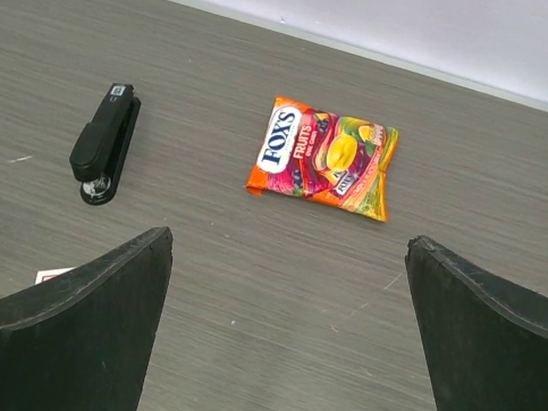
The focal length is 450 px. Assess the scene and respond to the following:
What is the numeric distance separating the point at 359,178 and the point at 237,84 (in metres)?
0.218

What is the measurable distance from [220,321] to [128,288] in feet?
1.058

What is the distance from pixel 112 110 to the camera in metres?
0.494

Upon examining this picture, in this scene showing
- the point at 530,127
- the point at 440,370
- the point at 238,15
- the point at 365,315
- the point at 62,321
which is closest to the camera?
the point at 62,321

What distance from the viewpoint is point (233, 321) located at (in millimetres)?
427

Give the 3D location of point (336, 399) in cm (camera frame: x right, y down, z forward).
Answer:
(5.5, 17.1, 39.4)

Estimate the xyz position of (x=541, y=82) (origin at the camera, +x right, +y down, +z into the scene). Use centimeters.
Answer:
(37.4, -17.2, 59.3)

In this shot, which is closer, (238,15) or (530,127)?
(530,127)

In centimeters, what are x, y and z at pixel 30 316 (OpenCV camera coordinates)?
(-4.3, 1.9, 8.1)

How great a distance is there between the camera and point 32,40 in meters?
0.611

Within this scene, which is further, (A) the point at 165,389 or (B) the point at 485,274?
(A) the point at 165,389

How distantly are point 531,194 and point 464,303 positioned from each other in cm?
49.2

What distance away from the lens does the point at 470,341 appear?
3.77 inches

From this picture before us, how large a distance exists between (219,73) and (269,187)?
0.674 feet

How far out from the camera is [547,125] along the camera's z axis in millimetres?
569

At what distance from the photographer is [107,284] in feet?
0.341

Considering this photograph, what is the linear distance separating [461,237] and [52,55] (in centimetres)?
56.7

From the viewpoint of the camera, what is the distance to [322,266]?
45.8 cm

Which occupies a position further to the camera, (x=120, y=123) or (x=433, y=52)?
(x=433, y=52)

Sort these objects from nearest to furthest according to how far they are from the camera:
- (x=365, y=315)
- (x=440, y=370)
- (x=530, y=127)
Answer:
(x=440, y=370) < (x=365, y=315) < (x=530, y=127)

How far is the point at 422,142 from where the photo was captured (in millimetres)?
546

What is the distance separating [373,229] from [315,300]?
0.340 feet

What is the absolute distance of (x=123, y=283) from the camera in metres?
0.113
